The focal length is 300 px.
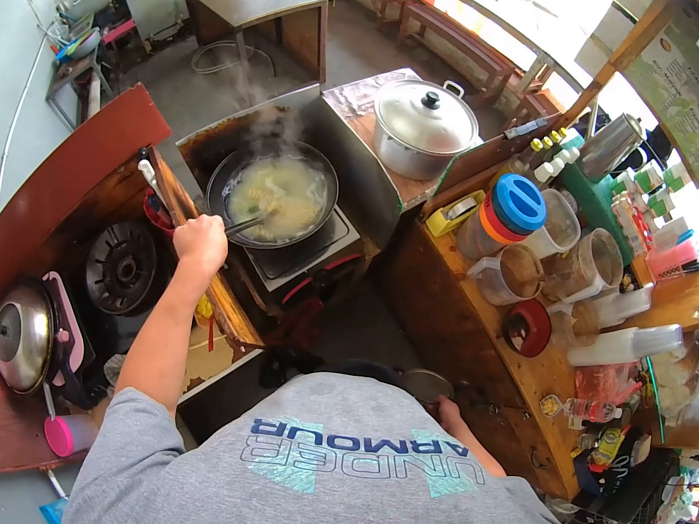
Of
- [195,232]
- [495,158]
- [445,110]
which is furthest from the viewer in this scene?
[445,110]

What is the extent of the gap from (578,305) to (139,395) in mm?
1058

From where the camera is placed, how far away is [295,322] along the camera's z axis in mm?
1081

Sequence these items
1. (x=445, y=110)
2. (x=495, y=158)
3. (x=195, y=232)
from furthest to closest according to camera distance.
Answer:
(x=445, y=110) → (x=495, y=158) → (x=195, y=232)

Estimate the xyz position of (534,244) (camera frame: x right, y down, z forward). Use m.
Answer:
(0.466, -0.048, 0.657)

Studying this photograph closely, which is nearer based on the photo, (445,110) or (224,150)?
(224,150)

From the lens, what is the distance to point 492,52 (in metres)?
1.813

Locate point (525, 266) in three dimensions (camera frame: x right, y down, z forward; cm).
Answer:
(47.1, 0.8, 71.1)

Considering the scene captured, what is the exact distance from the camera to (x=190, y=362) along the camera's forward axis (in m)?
0.700

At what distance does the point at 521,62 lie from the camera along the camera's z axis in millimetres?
1820

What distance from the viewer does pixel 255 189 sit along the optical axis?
0.745 m

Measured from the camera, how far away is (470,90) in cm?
212.6

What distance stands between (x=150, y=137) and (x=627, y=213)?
1.326 metres

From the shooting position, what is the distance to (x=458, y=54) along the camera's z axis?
6.442 ft

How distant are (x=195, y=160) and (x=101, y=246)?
360 millimetres

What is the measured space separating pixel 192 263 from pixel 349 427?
310 millimetres

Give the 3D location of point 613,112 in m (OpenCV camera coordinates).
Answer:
(1.580, -0.915, 1.099)

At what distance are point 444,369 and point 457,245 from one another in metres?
0.617

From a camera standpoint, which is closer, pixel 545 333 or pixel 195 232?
pixel 195 232

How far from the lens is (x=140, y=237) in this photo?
0.661m

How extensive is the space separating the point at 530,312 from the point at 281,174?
766 mm

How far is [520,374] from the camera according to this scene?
0.697m
